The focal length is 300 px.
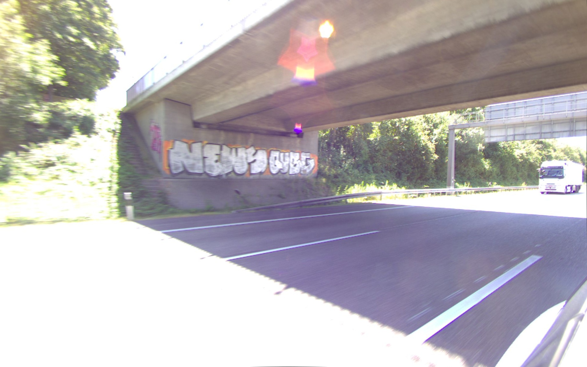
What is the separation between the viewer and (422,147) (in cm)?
3516

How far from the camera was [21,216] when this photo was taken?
34.9ft

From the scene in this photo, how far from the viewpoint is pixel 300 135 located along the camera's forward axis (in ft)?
86.1

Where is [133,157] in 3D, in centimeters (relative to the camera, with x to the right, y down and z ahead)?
(-975, -133, 1899)

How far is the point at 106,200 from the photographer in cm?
1347

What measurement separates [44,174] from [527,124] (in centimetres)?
3640

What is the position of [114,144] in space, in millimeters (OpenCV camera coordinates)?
(-11007, -2120, 19056)

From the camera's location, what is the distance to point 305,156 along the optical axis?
26.0 metres

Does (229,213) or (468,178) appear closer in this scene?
(229,213)

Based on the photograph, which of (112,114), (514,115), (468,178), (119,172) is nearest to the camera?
(119,172)

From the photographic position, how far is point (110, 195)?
13.8 m

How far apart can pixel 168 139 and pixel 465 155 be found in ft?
139

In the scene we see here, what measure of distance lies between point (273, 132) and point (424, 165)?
1909cm

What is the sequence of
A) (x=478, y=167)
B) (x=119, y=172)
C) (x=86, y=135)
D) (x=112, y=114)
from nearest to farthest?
(x=119, y=172) → (x=86, y=135) → (x=112, y=114) → (x=478, y=167)

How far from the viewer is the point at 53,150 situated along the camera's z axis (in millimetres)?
14717

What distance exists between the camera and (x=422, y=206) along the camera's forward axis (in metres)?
16.8

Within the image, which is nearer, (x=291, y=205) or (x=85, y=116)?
(x=291, y=205)

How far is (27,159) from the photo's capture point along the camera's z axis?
13801mm

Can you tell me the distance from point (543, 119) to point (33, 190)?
3684cm

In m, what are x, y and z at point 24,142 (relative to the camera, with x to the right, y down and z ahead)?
(-13.51, -1.87, 15.46)

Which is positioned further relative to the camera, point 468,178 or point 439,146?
point 468,178

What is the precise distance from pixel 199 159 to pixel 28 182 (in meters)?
9.01

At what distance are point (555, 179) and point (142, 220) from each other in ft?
148
